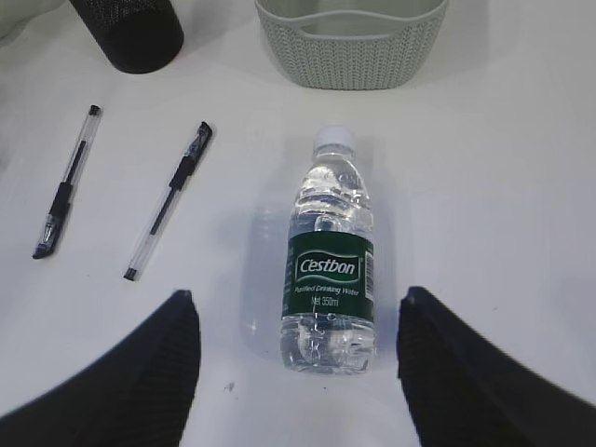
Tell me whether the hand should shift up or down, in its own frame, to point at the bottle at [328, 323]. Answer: Down
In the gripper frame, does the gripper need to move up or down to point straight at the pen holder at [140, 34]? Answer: Up
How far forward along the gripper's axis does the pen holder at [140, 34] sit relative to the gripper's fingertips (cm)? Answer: ~34.6cm
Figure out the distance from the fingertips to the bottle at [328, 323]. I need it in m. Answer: ~0.160m
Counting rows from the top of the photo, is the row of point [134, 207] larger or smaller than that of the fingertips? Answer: Smaller
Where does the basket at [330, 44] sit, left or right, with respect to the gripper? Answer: Right
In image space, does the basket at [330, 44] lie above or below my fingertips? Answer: Above
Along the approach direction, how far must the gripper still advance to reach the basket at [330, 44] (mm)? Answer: ~266mm
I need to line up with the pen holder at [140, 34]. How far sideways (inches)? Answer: Left by 5.3in
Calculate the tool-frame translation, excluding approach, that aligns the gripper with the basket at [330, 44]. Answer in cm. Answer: Right by 3.1cm, up by 4.1cm
